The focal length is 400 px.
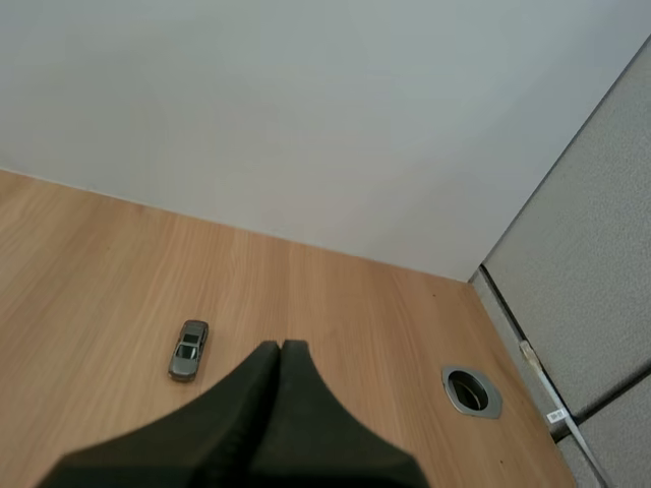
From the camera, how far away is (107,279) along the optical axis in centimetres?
43.7

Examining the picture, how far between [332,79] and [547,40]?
260mm

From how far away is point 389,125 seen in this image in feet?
1.67

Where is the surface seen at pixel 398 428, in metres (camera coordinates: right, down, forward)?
(0.075, 0.193, 0.419)

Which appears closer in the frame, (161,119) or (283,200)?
(161,119)

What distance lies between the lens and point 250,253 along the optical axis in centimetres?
56.0

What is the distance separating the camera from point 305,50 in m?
0.45

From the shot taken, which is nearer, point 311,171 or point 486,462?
point 486,462

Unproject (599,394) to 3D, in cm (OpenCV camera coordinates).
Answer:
(31.0, 16.8, 44.6)

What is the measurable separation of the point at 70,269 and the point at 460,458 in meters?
0.47

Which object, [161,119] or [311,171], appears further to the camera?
[311,171]

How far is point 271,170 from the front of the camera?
53.8 centimetres

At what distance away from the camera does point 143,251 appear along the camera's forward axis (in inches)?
19.30

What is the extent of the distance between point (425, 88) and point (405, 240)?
0.780ft

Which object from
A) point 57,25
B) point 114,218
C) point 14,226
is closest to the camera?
point 57,25

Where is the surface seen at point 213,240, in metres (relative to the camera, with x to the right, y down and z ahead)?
(-0.161, -0.011, 0.553)

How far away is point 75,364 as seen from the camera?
0.35m

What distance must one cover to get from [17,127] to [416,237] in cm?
55.8

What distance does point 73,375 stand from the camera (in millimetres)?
343

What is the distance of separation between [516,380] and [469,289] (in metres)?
0.18

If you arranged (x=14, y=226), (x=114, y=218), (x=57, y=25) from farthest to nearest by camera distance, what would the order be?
(x=114, y=218) > (x=14, y=226) > (x=57, y=25)

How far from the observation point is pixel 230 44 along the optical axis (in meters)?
0.43

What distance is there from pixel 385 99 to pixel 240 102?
0.18 metres
